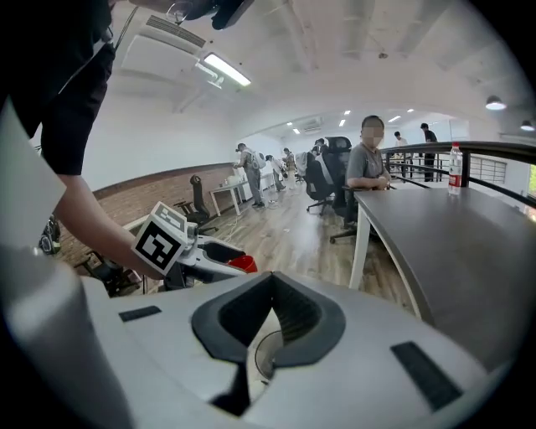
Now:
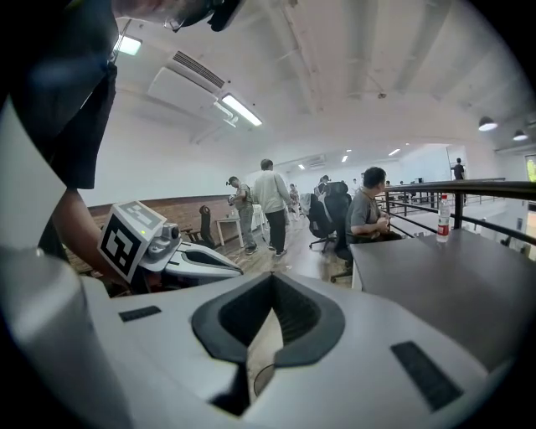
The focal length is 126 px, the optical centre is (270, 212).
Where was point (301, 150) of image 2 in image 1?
[295, 111]
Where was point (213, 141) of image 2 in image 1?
[198, 107]
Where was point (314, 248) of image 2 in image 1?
[311, 211]
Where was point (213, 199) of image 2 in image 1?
[205, 169]
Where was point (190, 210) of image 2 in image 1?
[181, 183]
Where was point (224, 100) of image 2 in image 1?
[206, 61]
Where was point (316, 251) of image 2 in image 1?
[313, 214]
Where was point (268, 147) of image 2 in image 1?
[258, 109]
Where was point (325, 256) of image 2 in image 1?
[323, 219]
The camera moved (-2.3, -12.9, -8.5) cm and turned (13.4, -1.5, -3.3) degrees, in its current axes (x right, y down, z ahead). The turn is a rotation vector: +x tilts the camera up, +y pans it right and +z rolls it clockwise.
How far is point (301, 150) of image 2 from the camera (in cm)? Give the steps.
In image 1: (295, 111)
Lens distortion: too large to triangulate
Estimated depth: about 359.3 cm
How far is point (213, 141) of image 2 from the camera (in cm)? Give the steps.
In image 1: (198, 107)
Lens distortion: too large to triangulate
Estimated depth: about 325.6 cm
